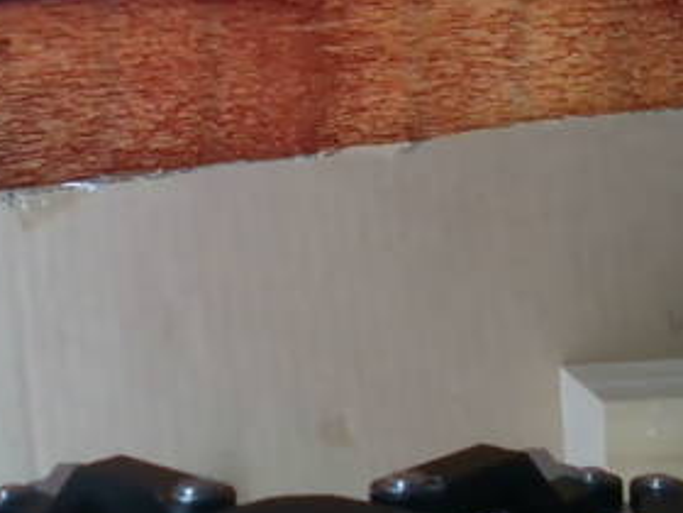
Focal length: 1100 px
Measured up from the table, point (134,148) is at zero centimetres.
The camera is forty-one centimetres above the table.
